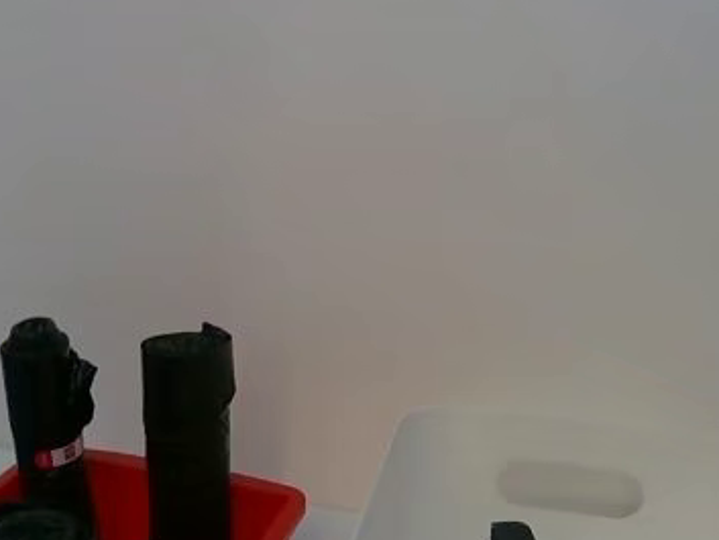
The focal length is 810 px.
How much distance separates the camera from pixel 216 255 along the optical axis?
1.750ft

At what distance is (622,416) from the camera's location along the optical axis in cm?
49.5

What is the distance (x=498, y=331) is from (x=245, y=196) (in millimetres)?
181

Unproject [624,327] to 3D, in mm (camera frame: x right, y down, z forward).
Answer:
(155, 34, 480)

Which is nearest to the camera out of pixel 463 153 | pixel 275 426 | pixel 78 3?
pixel 463 153

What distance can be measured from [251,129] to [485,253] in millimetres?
164

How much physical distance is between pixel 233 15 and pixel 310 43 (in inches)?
2.04

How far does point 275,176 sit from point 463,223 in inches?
4.76

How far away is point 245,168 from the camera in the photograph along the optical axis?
1.680ft

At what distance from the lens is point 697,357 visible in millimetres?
474

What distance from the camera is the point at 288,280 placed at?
52.6 cm

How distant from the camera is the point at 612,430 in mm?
450

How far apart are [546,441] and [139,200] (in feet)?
0.99

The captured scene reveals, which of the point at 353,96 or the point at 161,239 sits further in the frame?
the point at 161,239

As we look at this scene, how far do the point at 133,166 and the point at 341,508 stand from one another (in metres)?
0.28

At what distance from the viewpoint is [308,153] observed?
0.50 meters

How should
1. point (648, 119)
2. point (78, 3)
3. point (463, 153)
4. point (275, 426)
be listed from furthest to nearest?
1. point (275, 426)
2. point (78, 3)
3. point (463, 153)
4. point (648, 119)

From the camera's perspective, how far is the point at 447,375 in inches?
20.32

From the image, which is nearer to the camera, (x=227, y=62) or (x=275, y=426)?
(x=227, y=62)

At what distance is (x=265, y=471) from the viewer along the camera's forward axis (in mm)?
570

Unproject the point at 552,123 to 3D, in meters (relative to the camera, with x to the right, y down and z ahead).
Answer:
(0.107, -0.081, 0.460)

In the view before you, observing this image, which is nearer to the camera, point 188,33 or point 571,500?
point 571,500

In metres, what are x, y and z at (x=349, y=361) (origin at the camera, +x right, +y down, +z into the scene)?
(-0.007, 0.061, 0.531)
